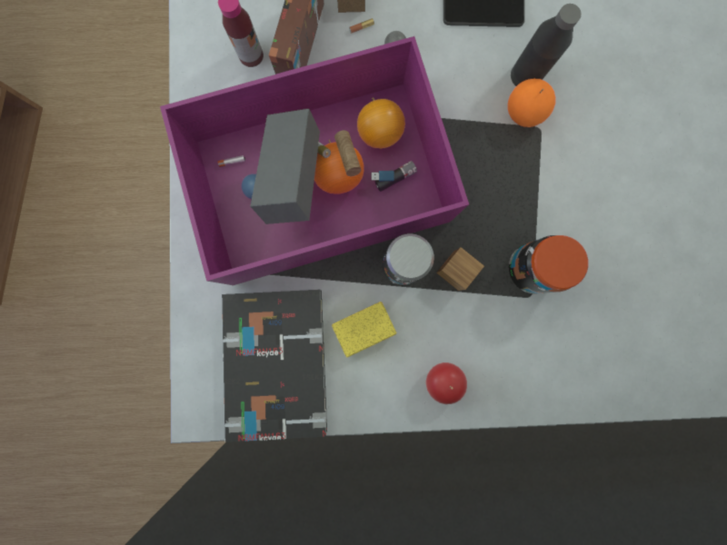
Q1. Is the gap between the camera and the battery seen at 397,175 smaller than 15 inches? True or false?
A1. false

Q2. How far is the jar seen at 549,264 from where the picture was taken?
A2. around 23 inches

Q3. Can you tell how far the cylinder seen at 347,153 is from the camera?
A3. around 23 inches

